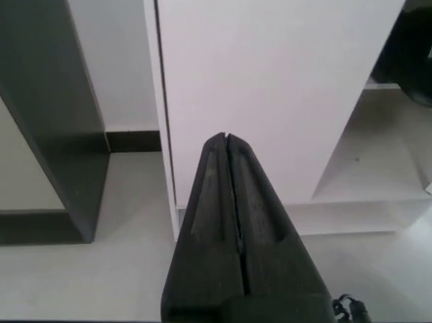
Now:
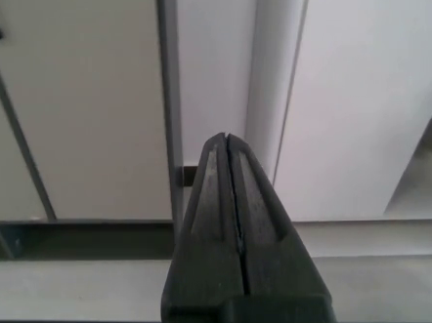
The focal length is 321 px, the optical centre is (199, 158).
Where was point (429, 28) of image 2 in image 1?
out of view
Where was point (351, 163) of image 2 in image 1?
[262, 147]
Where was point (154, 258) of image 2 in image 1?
[60, 242]
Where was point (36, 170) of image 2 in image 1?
out of view
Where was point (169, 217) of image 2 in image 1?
[60, 206]
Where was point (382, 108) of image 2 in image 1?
[291, 83]
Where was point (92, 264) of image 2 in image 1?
out of view
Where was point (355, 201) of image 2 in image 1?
[275, 185]
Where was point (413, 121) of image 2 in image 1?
[335, 98]
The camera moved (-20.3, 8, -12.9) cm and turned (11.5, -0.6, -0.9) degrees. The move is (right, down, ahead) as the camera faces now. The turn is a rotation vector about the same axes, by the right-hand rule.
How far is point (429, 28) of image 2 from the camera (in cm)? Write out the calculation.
In image 1: out of view, so can't triangulate
Estimated depth ~ 49.9 cm
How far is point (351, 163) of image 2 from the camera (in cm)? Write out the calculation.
In image 1: (262, 147)
Lens distortion: small
With the camera's turn undone = (262, 147) rotated by (-11.5, 0.6, 0.9) degrees = (266, 213)
Parallax in x = 266 - 351 = -85 px
Pixels from centre = 266 - 199 = 67 px
Depth = (focal length * move right - pixels from centre * move ahead) / parallax = (321 * (-20.3) - 67 * (-12.9)) / (-85) = (-6516.3 - (-864.3)) / (-85) = -5652 / (-85) = 66.5 cm
